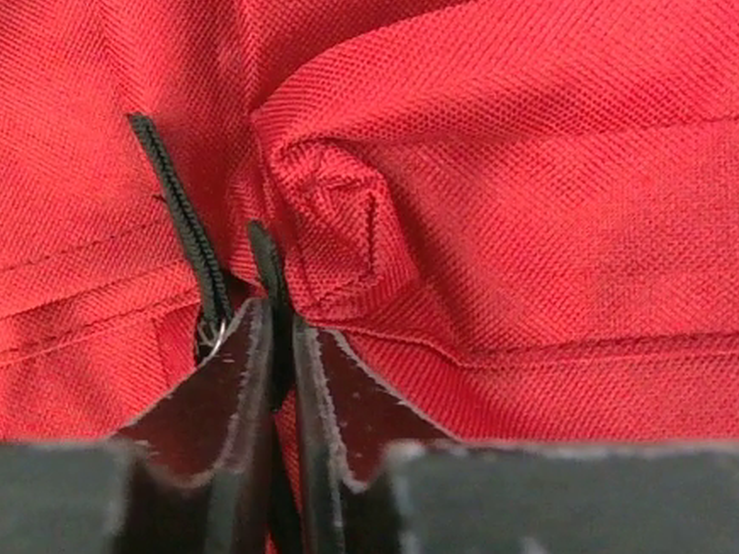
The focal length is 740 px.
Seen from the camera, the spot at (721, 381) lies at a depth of 14.9 cm.
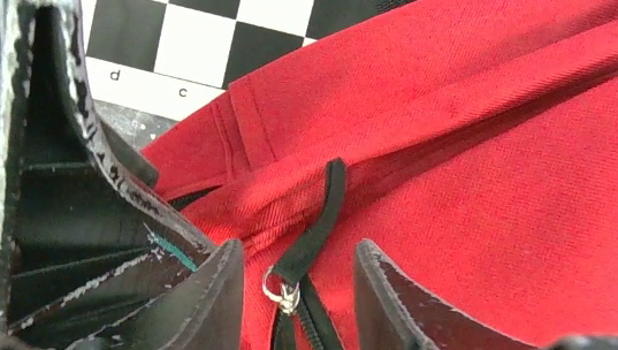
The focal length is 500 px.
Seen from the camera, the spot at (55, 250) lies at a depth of 12.0 cm.
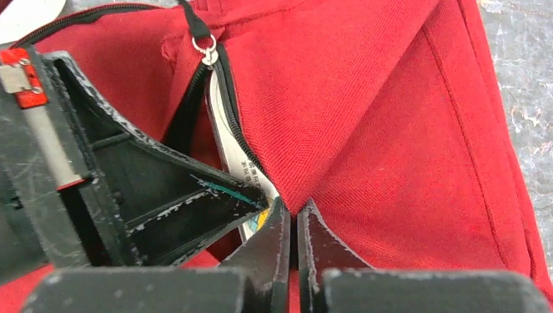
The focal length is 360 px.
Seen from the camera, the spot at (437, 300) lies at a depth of 3.2 cm.
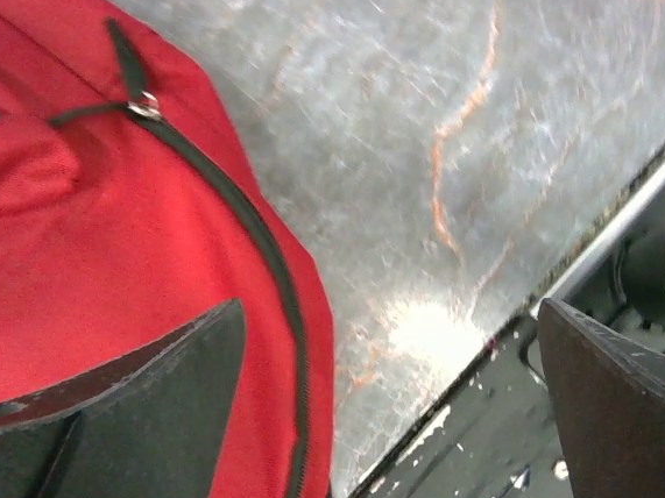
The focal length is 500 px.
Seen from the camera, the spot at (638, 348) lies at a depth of 9.6 cm.
